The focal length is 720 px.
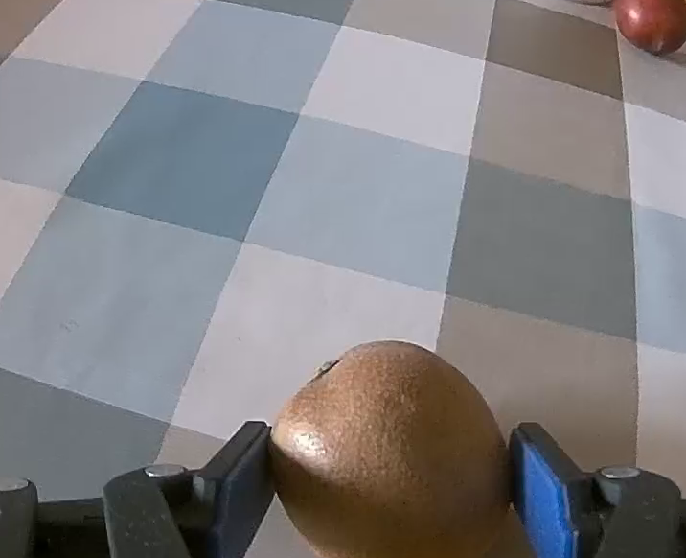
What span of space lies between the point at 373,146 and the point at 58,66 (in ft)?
0.433

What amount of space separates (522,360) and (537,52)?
0.540 ft

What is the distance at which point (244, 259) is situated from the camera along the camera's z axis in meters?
0.218

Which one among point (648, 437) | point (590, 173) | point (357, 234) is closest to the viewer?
point (648, 437)

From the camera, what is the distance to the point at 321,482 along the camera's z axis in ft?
0.428

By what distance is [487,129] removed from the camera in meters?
0.267

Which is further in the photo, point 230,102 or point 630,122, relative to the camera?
point 630,122

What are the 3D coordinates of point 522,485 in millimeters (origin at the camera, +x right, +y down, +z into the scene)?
(34, 39, 129)

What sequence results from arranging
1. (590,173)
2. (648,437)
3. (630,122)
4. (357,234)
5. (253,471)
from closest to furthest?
(253,471) → (648,437) → (357,234) → (590,173) → (630,122)

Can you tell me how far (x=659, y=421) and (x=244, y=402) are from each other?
12.3cm

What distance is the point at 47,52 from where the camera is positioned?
0.270 m

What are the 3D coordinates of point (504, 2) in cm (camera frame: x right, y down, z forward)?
(7.9, -13.8, 33.0)

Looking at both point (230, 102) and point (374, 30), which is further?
point (374, 30)

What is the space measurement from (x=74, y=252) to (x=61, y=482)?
0.246 ft

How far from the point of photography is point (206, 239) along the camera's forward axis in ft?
0.725

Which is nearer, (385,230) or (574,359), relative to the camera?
(574,359)

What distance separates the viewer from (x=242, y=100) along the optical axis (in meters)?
0.262

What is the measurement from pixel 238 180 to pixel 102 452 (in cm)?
10.3

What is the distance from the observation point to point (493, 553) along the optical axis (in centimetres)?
17.0

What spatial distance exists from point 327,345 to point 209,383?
0.035 metres

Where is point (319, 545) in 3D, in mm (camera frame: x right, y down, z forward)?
(-5, 53, 135)

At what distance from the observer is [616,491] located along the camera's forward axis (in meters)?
0.095

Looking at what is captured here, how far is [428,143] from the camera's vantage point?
0.259 metres
